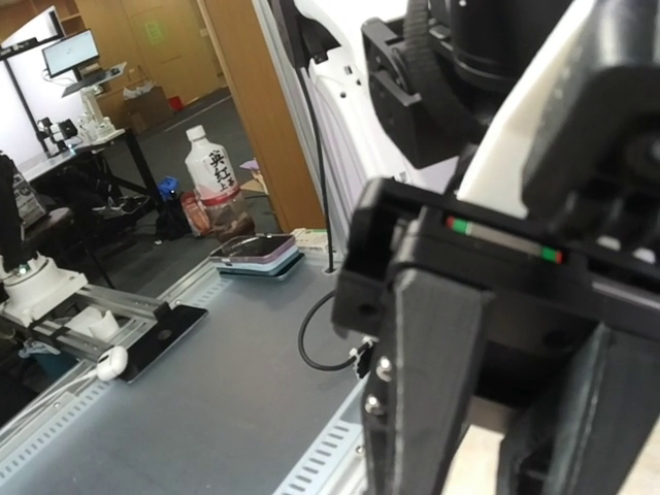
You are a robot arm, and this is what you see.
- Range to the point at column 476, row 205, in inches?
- 5.1 in
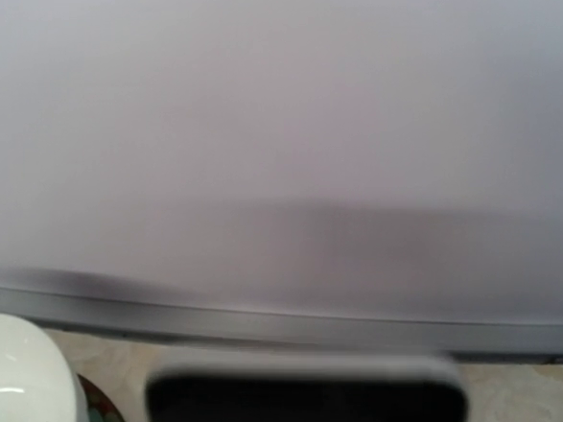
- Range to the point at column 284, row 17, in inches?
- 6.3 in
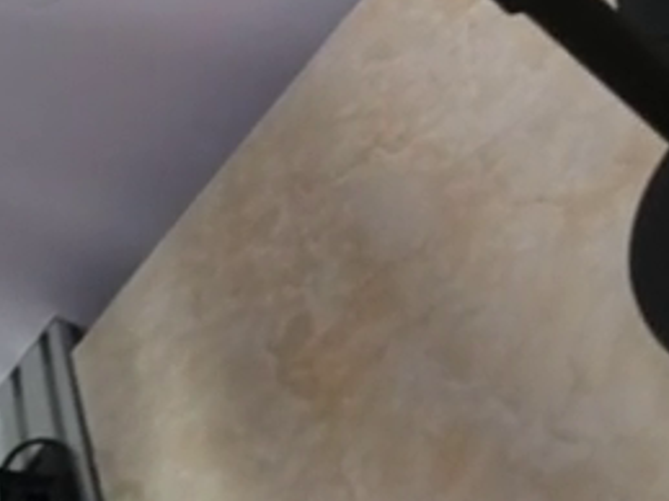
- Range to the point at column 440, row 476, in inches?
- 18.2 in
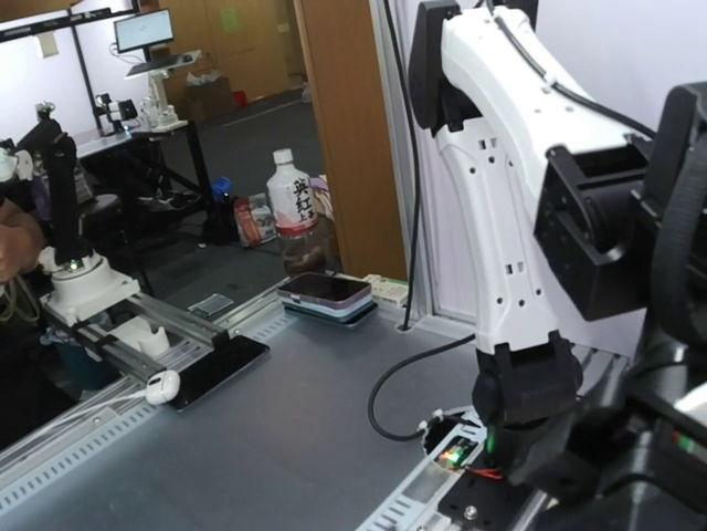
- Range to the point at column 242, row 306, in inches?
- 36.9 in
